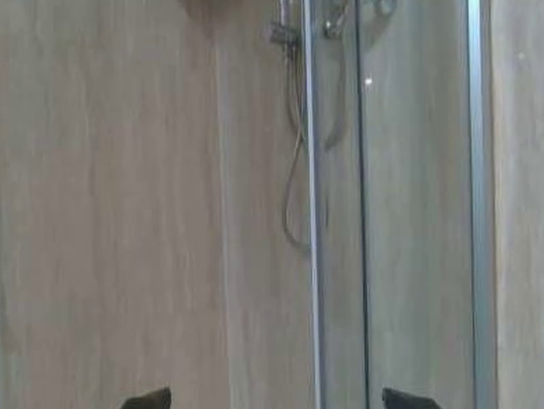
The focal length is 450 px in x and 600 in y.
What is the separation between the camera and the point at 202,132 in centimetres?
149.5

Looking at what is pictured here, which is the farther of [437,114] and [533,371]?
[437,114]

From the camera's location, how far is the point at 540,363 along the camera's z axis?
2.733ft

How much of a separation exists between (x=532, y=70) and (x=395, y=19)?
1.042ft

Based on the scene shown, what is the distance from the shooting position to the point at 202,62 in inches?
59.49

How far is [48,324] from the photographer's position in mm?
1138

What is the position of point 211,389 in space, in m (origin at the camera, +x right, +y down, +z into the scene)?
(-0.196, 0.454, 1.429)

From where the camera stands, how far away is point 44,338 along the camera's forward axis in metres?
1.127

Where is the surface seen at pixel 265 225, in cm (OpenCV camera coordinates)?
(-1.9, 5.0, 135.7)

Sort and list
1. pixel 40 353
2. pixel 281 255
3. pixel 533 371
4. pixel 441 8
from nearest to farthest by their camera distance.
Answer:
pixel 533 371, pixel 441 8, pixel 40 353, pixel 281 255

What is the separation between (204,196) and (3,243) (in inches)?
23.99

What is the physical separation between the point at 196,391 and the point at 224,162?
0.574m

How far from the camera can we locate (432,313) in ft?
3.227

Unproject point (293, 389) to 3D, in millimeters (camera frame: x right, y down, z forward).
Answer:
(65, 398, 1262)

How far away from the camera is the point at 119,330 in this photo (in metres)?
1.266

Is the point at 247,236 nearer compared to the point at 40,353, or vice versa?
the point at 40,353

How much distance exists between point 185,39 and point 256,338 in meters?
0.756

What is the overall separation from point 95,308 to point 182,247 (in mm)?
310

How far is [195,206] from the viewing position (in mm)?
1462

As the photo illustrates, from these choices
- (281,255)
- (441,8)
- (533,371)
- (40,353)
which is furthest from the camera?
(281,255)

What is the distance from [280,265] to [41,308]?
0.654m

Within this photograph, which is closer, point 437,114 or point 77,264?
point 437,114

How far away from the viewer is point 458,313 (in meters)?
0.937
